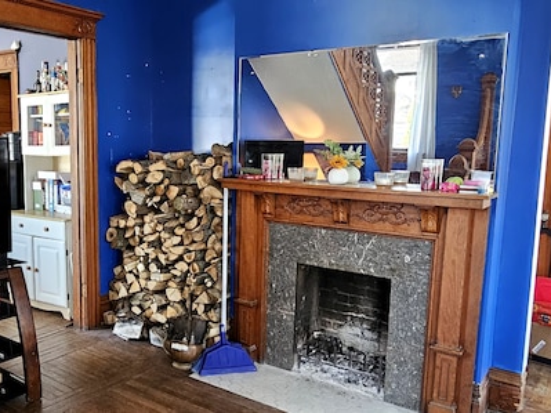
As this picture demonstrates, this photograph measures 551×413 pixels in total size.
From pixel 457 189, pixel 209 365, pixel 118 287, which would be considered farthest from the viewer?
pixel 118 287

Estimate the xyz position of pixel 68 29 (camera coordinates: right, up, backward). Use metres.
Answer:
(-1.34, 1.15, -3.27)

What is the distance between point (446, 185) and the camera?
2.57 meters

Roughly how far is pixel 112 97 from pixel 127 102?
14 cm

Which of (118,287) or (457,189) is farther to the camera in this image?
(118,287)

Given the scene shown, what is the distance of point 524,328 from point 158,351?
84.3 inches

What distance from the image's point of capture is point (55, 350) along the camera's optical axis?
10.9 feet

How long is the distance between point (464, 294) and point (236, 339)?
1434 millimetres

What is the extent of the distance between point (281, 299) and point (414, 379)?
33.5 inches

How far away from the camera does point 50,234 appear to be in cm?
377

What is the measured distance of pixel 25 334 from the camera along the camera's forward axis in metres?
2.57

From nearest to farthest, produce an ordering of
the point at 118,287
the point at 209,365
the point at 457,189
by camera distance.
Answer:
the point at 457,189 < the point at 209,365 < the point at 118,287

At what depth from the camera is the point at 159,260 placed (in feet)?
11.5

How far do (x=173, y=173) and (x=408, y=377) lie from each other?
188 cm

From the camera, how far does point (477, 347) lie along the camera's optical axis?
268 centimetres

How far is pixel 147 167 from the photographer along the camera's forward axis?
352 cm

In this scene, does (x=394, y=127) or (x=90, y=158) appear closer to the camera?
(x=394, y=127)

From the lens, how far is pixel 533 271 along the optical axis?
2.80m

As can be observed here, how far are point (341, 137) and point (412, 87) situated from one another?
0.45 metres

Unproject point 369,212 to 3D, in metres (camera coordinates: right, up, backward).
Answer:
(0.48, -0.03, -2.80)

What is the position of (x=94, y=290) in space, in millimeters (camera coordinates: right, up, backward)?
(-1313, -612, -3683)

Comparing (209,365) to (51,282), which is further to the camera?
(51,282)

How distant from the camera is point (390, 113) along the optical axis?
282cm
